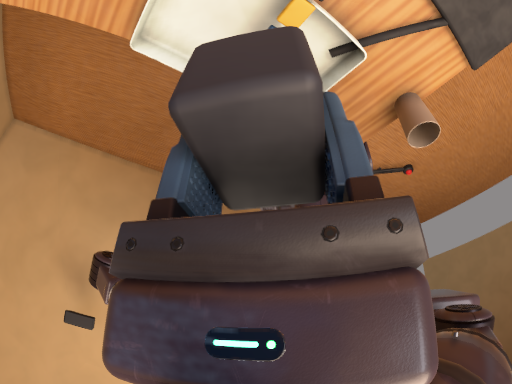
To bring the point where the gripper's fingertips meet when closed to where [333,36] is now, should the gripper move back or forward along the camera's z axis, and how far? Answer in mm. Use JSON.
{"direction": "forward", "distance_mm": 199}

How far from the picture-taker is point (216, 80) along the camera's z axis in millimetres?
74

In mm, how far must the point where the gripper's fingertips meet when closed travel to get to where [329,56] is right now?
319

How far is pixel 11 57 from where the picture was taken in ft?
2.832

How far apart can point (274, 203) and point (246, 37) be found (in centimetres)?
7.7

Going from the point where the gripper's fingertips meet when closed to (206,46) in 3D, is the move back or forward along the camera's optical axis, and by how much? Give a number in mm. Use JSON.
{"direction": "back", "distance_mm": 32}

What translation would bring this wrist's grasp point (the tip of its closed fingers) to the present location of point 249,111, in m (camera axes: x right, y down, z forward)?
(-0.007, 0.007, -0.052)

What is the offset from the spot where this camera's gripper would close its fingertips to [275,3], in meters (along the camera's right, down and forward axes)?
(0.022, -0.235, 0.161)

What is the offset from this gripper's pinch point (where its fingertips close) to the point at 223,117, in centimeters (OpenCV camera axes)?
(-1.5, 0.9, -5.0)

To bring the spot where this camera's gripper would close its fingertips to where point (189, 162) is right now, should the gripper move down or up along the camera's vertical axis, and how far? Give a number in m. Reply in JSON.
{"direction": "down", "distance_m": 0.020}

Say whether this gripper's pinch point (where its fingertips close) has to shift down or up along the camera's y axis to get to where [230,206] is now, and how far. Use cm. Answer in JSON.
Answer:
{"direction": "down", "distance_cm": 3.9}

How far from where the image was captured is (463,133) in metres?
1.363

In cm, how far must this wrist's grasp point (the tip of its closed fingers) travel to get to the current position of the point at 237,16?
28.9

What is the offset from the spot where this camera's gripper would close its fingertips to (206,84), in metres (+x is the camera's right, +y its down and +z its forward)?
(-0.021, -0.002, -0.053)

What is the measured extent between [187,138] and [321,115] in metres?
0.047

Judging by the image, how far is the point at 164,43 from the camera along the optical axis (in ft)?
1.115

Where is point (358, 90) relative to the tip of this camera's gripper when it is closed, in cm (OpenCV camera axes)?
(18.3, -15.4, 28.6)

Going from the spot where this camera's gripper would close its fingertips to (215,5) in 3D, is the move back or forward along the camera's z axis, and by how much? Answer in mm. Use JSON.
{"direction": "forward", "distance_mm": 164}

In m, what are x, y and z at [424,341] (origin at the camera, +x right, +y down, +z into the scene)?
(0.038, 0.034, 0.041)

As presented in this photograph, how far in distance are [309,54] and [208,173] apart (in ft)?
0.200
